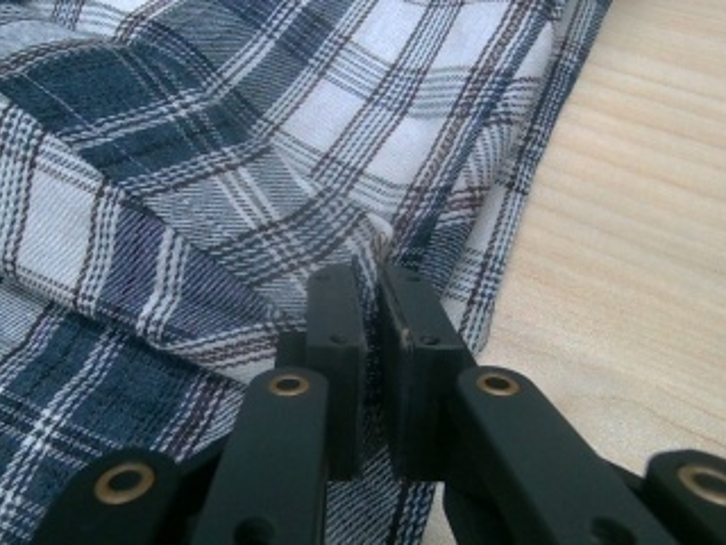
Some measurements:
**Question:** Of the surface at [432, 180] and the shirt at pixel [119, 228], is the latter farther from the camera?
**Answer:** Nope.

